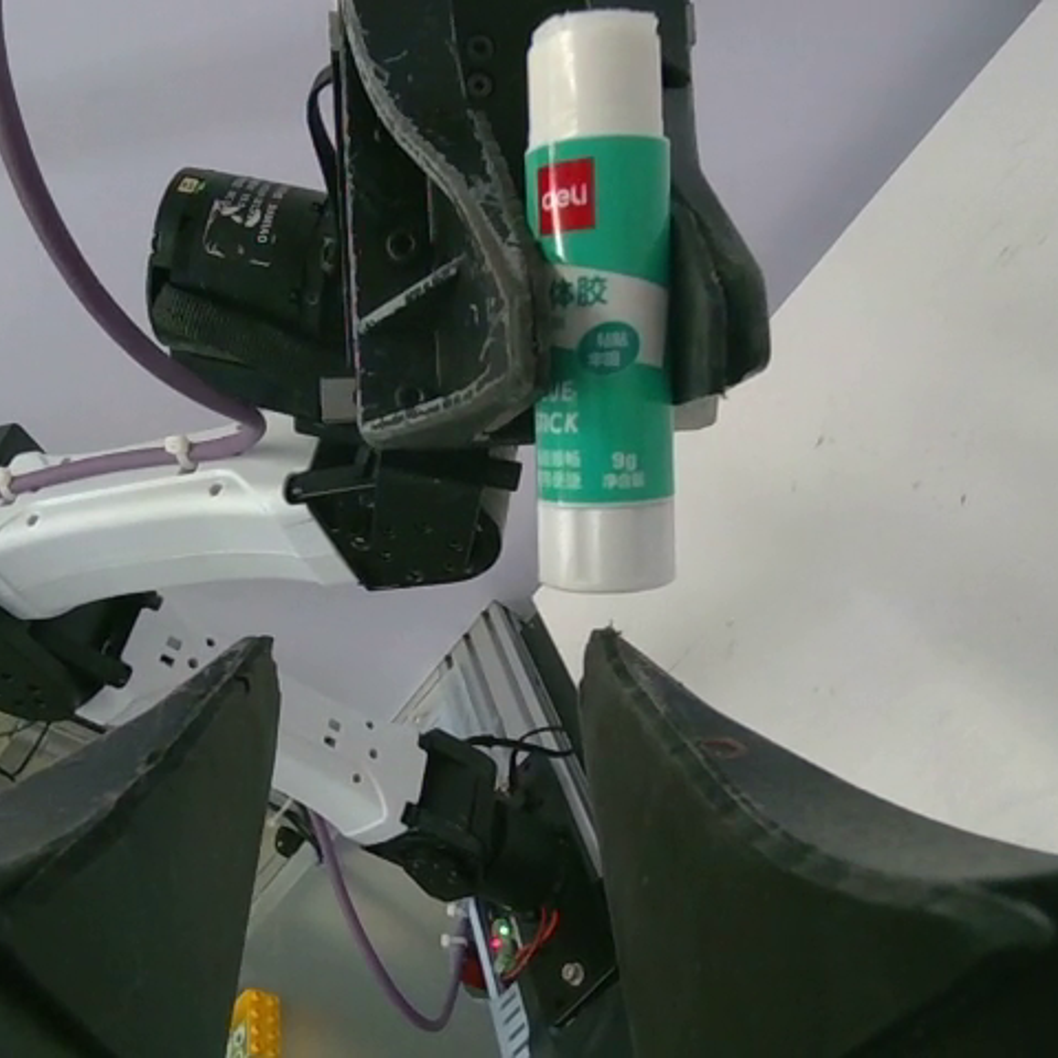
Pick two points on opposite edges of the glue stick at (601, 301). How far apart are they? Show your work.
Real size ~ 1.5 cm
Endpoints: (551, 302), (666, 300)
Size in pixels = sqrt((666 - 551)**2 + (302 - 300)**2) = 115 px
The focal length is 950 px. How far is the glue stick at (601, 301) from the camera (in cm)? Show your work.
Depth = focal length * real size / size in pixels = 950 * 1.5 / 115 = 12.4 cm
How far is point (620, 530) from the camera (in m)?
0.127
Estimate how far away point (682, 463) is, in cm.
77.8
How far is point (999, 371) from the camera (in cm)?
55.7
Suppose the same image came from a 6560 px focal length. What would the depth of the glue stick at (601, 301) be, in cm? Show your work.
Depth = focal length * real size / size in pixels = 6560 * 1.5 / 115 = 85.6 cm
